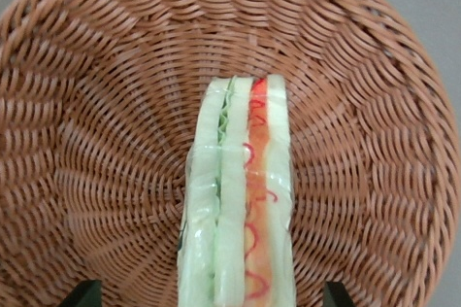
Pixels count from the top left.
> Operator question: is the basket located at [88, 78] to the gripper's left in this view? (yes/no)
Yes
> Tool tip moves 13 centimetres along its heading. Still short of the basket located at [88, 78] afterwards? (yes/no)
No
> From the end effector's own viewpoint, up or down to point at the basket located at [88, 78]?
For the jaws to point directly at the basket located at [88, 78], the camera frame direction is up.
